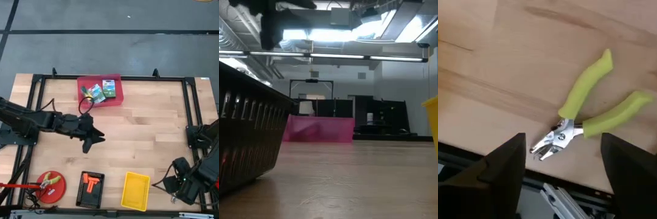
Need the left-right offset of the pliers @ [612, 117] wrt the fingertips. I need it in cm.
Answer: right: 5.1 centimeters
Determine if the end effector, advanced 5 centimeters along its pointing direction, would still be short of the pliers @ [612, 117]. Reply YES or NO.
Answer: YES
